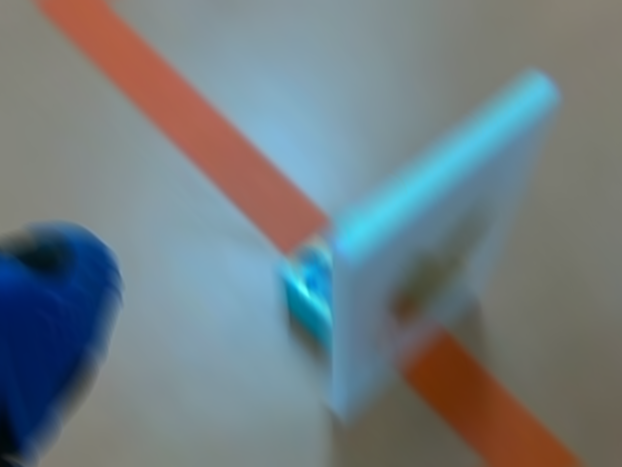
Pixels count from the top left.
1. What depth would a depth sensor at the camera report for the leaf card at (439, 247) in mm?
approximately 167 mm
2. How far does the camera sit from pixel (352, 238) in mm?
approximately 132 mm
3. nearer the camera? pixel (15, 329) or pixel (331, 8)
pixel (15, 329)
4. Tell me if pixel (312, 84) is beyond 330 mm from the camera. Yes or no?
no
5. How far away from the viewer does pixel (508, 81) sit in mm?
approximately 259 mm
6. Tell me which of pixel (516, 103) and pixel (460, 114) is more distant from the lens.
pixel (460, 114)
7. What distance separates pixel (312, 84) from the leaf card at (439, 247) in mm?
approximately 109 mm
